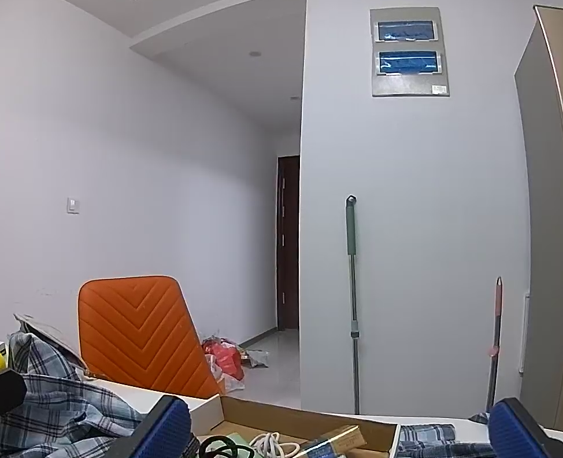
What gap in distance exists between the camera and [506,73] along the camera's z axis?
47.96 inches

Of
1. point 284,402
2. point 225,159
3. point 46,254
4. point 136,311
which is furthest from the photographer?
point 225,159

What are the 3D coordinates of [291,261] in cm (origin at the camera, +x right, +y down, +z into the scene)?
(11.6, 39.7, 433.0)

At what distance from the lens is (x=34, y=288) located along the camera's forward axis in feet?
4.955

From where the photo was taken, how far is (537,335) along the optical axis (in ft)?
3.157

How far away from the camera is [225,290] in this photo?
10.984ft

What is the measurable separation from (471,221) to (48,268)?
2.035 m

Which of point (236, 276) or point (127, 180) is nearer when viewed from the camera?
point (127, 180)

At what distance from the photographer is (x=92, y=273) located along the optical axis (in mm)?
1907

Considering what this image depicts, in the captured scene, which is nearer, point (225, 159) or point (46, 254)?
point (46, 254)

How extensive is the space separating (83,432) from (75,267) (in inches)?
68.61

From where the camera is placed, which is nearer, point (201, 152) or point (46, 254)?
point (46, 254)

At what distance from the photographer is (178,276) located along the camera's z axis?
8.894 feet

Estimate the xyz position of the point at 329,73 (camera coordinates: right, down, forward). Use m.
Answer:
(0.193, -0.727, 1.531)

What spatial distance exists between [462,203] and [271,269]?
323.5cm

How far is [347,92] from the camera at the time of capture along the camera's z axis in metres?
1.490

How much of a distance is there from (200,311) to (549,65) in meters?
2.900

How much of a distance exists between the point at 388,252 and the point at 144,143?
6.123 feet

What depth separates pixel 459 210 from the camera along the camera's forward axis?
1268mm

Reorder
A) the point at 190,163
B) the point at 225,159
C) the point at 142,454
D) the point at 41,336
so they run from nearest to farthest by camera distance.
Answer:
the point at 142,454, the point at 41,336, the point at 190,163, the point at 225,159

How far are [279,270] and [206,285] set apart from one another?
4.859ft

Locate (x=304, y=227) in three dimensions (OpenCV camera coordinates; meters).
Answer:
(0.096, -0.006, 1.513)

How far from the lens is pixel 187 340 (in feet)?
3.391
